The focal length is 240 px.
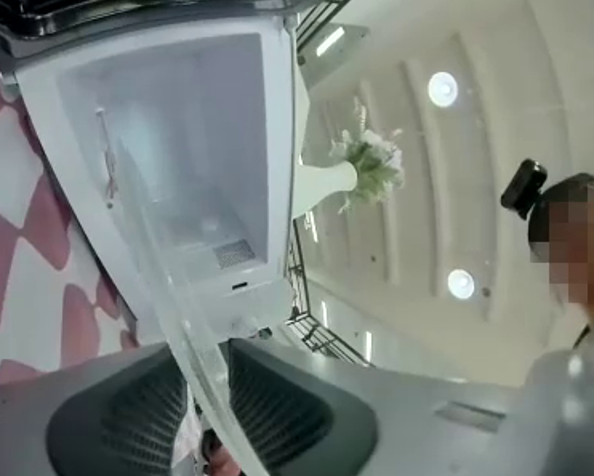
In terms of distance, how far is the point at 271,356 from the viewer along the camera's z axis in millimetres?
94

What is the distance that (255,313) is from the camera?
0.35 meters

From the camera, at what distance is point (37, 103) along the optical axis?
0.315 feet

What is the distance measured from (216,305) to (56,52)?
34.5 cm

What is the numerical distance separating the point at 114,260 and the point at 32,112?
172 millimetres

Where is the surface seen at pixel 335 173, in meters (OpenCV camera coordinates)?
(0.076, -0.120, 0.467)

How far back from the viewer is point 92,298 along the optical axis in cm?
19.1

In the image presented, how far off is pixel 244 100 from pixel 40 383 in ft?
0.89

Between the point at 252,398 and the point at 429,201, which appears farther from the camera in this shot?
the point at 429,201

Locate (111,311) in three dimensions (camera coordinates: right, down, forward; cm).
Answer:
(-22.2, 9.8, 23.3)

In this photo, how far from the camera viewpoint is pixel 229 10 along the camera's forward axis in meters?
0.12

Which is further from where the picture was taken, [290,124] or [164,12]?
[290,124]

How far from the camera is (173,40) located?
5.24 inches

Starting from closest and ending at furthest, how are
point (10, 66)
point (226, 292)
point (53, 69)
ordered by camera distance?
1. point (10, 66)
2. point (53, 69)
3. point (226, 292)

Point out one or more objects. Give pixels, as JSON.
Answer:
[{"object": "plate", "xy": [183, 300]}]

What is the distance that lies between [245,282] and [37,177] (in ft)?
0.95

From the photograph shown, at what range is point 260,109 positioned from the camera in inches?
8.41

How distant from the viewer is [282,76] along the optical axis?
196mm
